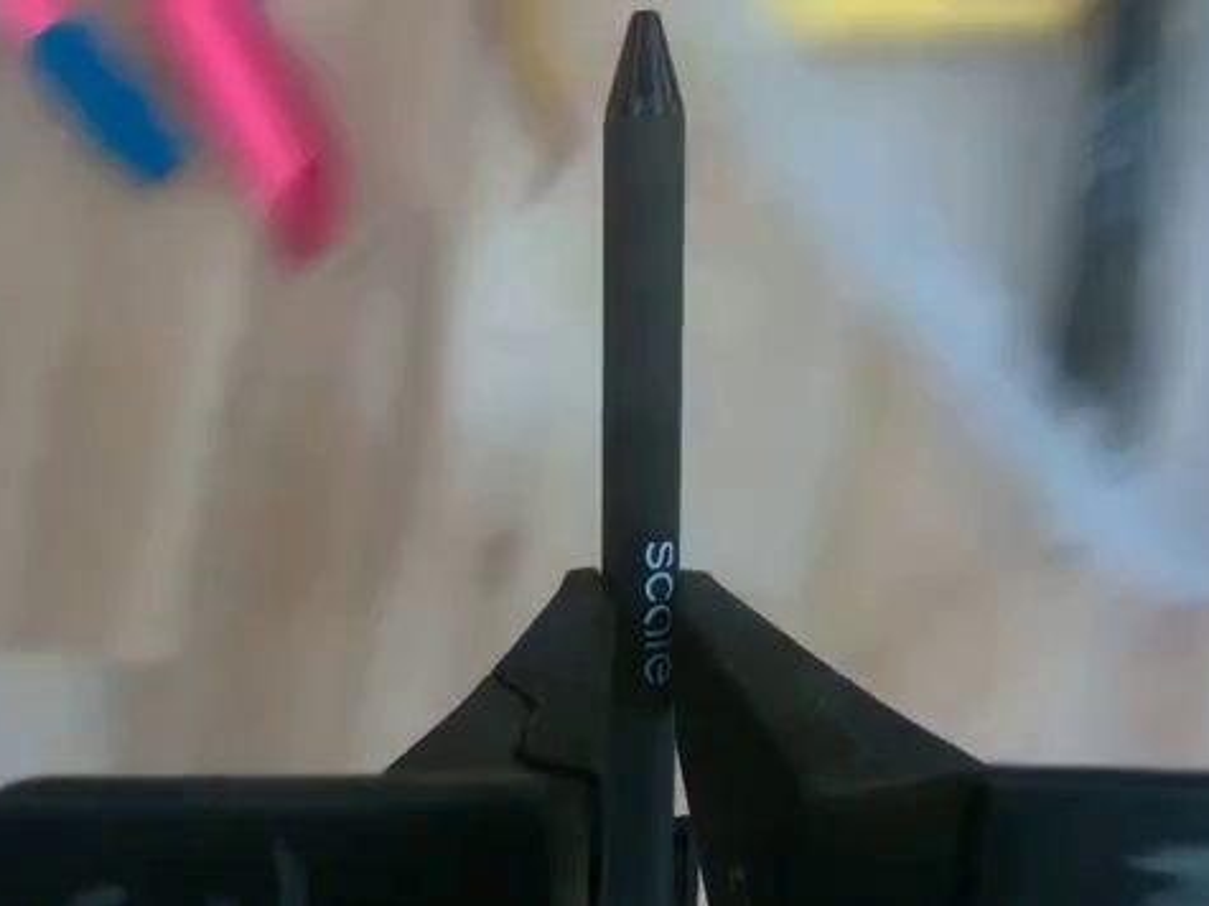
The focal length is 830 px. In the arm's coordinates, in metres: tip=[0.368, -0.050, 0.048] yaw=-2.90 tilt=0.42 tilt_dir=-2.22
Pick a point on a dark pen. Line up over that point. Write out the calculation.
Dark pen: pixel (642, 383)
Where the gripper would land: (506, 530)
Offset right in the image ≈ -0.007 m, after correcting for the viewing angle (in raw pixels, the point is right of the landing spot)
Offset up in the image ≈ 0.030 m
Image right, in the arm's axes = (cos(yaw), sin(yaw)) = (cos(-2.90), sin(-2.90)) = (-0.971, -0.239)
Image up, in the arm's axes = (-sin(yaw), cos(yaw)) = (0.239, -0.971)
Move = offset right × image right + offset up × image up = -0.007 × (-0.971, -0.239) + 0.030 × (0.239, -0.971) = (0.014, -0.027) m
Goal = tip + move = (0.368, -0.050) + (0.014, -0.027) = (0.382, -0.077) m
Length of the move = √(0.014² + (-0.027)²) = 0.030 m
Lined up already (within 0.02 m)? 0.030 ≥ 0.02, so no
